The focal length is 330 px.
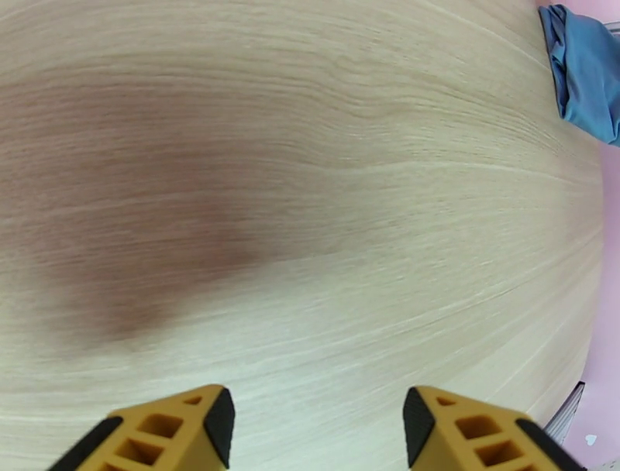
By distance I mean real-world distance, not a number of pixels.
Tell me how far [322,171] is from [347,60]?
59 millimetres

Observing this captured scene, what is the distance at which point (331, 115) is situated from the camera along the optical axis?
13.8cm

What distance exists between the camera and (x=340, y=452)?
0.513 feet

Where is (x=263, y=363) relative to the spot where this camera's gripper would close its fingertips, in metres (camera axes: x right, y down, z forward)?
(-0.024, 0.004, 0.043)

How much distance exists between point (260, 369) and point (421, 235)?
0.10 metres

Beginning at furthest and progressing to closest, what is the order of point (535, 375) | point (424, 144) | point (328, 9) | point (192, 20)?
point (535, 375) > point (424, 144) > point (328, 9) > point (192, 20)

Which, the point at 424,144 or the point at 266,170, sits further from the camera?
the point at 424,144

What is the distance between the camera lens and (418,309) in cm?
17.0

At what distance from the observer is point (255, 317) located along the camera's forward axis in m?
0.13

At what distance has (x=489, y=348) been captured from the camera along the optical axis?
21.0 cm

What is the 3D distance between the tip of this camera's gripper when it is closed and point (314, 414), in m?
0.07

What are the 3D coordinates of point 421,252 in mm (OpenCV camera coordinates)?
(58, 6, 168)

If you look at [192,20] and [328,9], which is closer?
[192,20]

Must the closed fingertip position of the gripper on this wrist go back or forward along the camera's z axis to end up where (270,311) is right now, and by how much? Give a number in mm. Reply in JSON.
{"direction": "forward", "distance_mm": 43}

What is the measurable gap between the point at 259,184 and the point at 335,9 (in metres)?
0.10

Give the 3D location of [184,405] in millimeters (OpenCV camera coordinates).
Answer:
(-34, 43, 73)

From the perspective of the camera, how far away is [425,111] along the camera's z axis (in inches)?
6.42

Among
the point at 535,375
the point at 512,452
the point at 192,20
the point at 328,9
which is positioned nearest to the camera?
the point at 512,452

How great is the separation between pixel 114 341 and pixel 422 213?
158 millimetres

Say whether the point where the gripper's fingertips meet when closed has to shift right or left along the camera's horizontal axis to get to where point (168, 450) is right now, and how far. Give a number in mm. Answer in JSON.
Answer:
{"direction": "left", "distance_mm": 34}

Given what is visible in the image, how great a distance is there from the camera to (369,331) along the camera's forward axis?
0.16m

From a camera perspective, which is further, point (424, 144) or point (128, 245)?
point (424, 144)

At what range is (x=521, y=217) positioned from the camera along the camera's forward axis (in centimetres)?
21.6

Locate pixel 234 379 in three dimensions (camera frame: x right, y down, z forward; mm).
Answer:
(-34, 59, 128)

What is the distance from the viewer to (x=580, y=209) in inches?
11.72

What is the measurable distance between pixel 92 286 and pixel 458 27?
10.46 inches

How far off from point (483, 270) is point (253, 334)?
0.15 m
